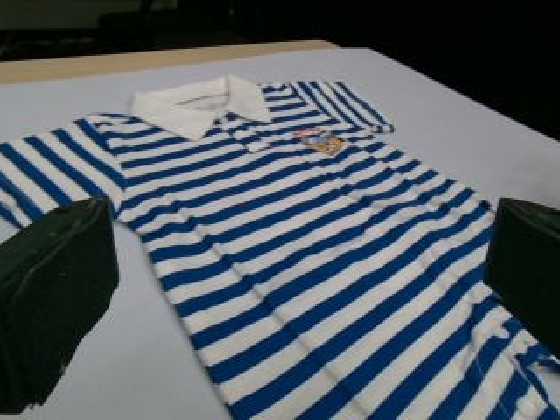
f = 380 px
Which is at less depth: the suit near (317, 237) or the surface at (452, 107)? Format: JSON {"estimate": "suit near (317, 237)"}
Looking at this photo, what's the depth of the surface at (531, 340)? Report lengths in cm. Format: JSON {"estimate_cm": 21.9}
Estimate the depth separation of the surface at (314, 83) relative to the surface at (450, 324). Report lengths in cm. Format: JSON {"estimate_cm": 23.7}
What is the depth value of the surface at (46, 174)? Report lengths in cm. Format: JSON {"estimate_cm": 25.5}
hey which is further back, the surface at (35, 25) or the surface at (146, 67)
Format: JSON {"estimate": "surface at (35, 25)"}
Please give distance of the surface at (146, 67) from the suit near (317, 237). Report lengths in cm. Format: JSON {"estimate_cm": 34.4}
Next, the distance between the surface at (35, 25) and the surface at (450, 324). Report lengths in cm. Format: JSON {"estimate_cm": 171.3}
